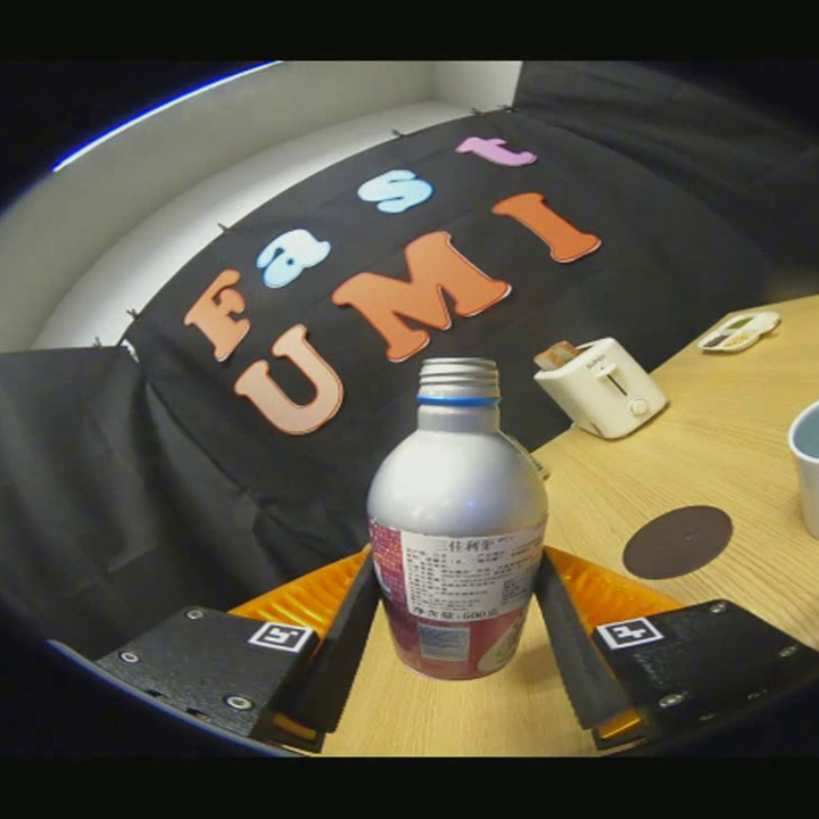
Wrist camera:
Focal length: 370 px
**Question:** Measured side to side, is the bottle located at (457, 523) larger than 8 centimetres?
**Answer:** Nope.

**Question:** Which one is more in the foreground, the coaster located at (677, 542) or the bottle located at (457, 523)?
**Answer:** bottle

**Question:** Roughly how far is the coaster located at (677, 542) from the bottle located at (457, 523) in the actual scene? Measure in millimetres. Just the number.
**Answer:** 235

